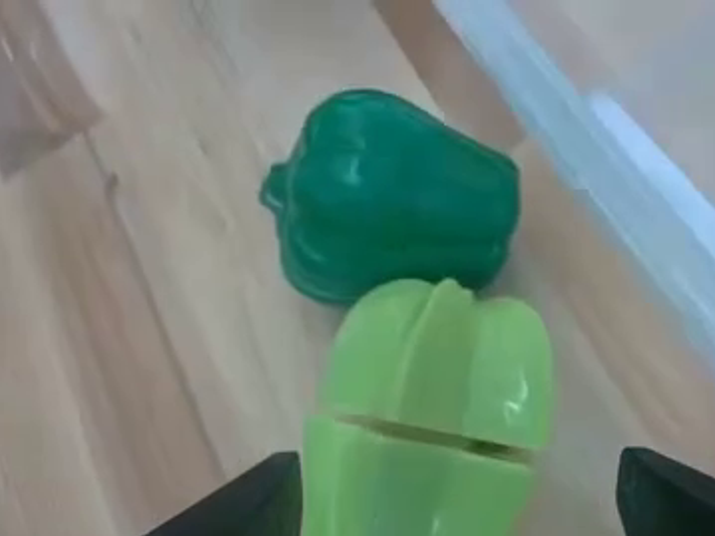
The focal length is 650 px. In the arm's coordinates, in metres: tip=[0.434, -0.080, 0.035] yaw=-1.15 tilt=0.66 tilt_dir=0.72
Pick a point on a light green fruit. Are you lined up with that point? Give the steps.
Light green fruit: at (435, 401)
Where the gripper would land if lowered vertically: (472, 477)
Gap right in the picture ≈ -0.006 m
Gap up in the picture ≈ 0.013 m
Picture right, in the arm's axes = (cos(yaw), sin(yaw)) = (cos(-1.15), sin(-1.15)) = (0.408, -0.913)
Picture up, in the arm's axes = (-sin(yaw), cos(yaw)) = (0.913, 0.408)
Move = gap right · picture right + gap up · picture up = -0.006 · (0.408, -0.913) + 0.013 · (0.913, 0.408) = (0.009, 0.011) m
Target = tip + move = (0.434, -0.080) + (0.009, 0.011) = (0.443, -0.069) m
Length of the move = √(0.009² + 0.011²) = 0.014 m
Lined up (within 0.02 m)? 0.014 < 0.02, so yes
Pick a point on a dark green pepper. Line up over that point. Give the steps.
Dark green pepper: at (391, 196)
Where the gripper would land if lowered vertically: (472, 477)
Gap right in the picture ≈ -0.014 m
Gap up in the picture ≈ 0.056 m
Picture right, in the arm's axes = (cos(yaw), sin(yaw)) = (cos(-1.15), sin(-1.15)) = (0.408, -0.913)
Picture up, in the arm's axes = (-sin(yaw), cos(yaw)) = (0.913, 0.408)
Move = gap right · picture right + gap up · picture up = -0.014 · (0.408, -0.913) + 0.056 · (0.913, 0.408) = (0.045, 0.036) m
Target = tip + move = (0.434, -0.080) + (0.045, 0.036) = (0.479, -0.044) m
Length of the move = √(0.045² + 0.036²) = 0.058 m
Lined up already (within 0.02 m)? 0.058 ≥ 0.02, so no
